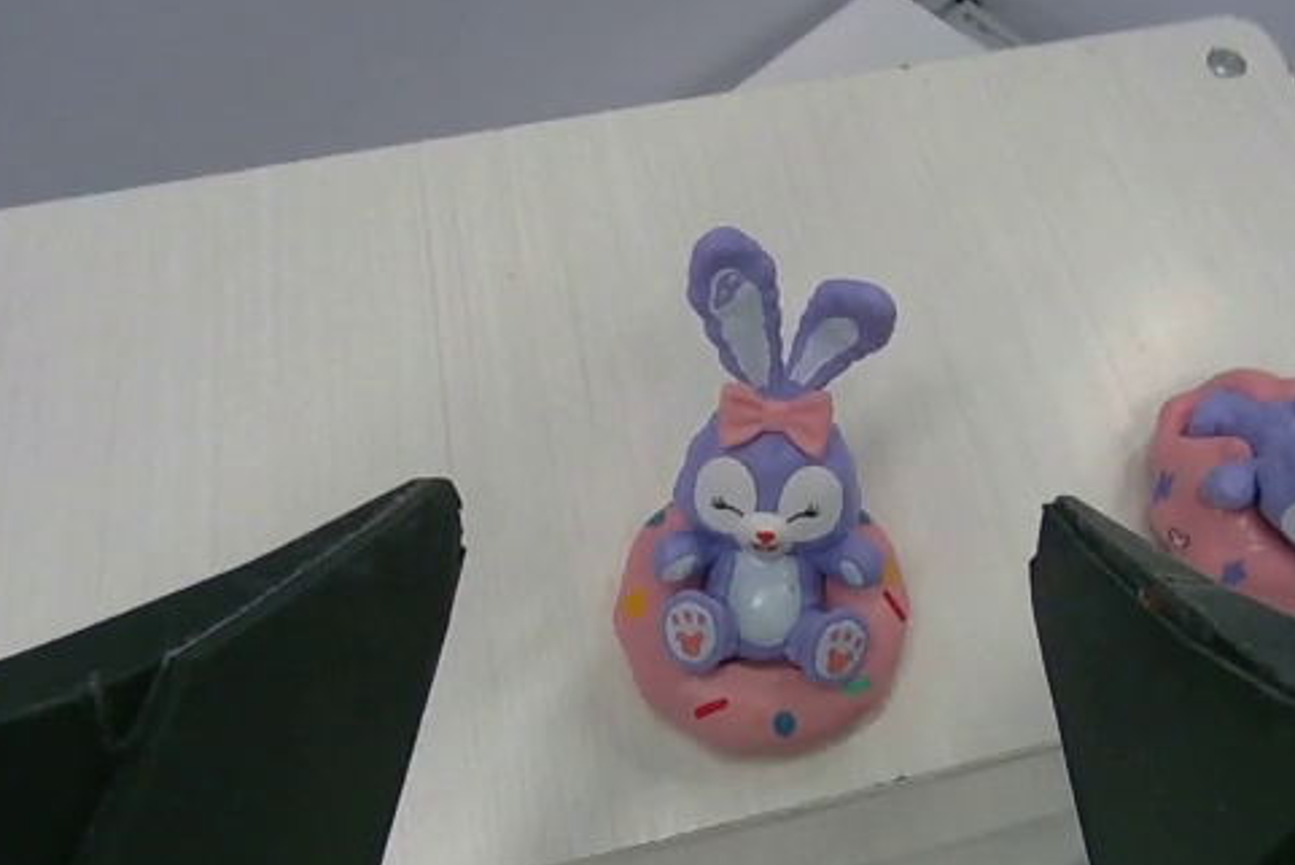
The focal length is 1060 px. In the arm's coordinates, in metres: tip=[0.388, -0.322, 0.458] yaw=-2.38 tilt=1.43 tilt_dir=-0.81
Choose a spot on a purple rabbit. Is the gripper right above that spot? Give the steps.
Purple rabbit: pixel (768, 489)
Going straight down, the gripper lands at: (741, 661)
Gap right in the image ≈ 0.004 m
Gap up in the image ≈ 0.026 m
Image right, in the arm's axes = (cos(yaw), sin(yaw)) = (cos(-2.38), sin(-2.38)) = (-0.724, -0.690)
Image up, in the arm's axes = (-sin(yaw), cos(yaw)) = (0.690, -0.724)
Move = gap right × image right + gap up × image up = 0.004 × (-0.724, -0.690) + 0.026 × (0.690, -0.724) = (0.015, -0.022) m
Goal = tip + move = (0.388, -0.322) + (0.015, -0.022) = (0.403, -0.344) m
Length of the move = √(0.015² + (-0.022)²) = 0.027 m
Lined up (within 0.02 m)? 0.027 ≥ 0.02, so no
